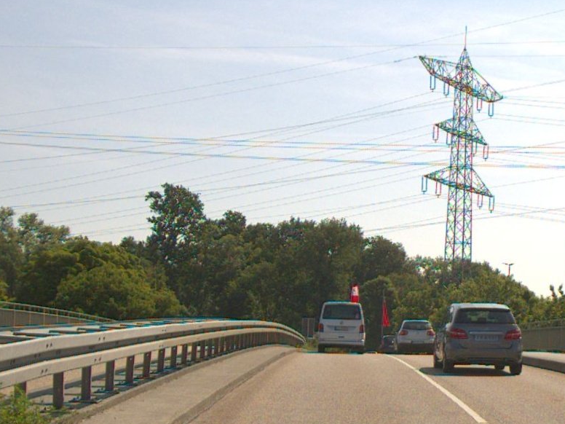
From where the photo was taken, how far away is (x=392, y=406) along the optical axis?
1576cm

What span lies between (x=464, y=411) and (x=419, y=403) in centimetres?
110

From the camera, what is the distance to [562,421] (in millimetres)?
14166

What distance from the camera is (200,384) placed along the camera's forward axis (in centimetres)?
1695

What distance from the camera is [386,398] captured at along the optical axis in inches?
678

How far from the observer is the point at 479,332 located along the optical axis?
2491 centimetres

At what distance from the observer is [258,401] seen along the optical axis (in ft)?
52.7

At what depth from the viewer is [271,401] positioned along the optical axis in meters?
16.2

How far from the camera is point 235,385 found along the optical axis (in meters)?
18.8

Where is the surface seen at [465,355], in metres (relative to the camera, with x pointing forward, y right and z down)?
(25.09, 3.96, 2.97)

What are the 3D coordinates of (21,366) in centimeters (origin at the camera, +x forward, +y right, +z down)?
(880, -191, 108)

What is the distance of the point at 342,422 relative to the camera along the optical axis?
13561mm

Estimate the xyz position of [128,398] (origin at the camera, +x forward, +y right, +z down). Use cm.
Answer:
(1391, -180, 209)
